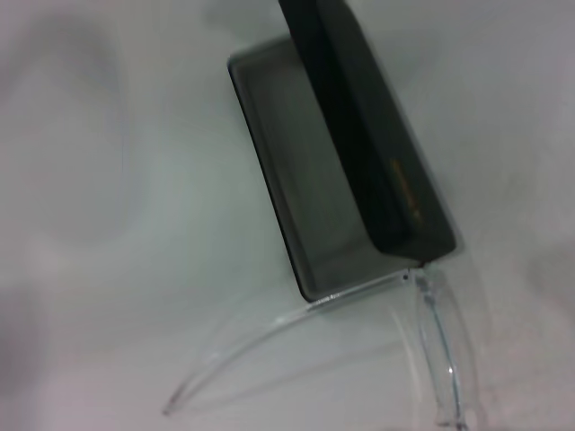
Can you tell how far the spot at [206, 76] is from the camera? Tell me briefly.
Roughly 357 mm.
How far does the spot at [119, 77] sit from the spot at [522, 83]? Tell me briefly.
Roughly 255 mm in a straight line.
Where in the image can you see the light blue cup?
There isn't a light blue cup in this view.
Point to the case.
[334, 192]
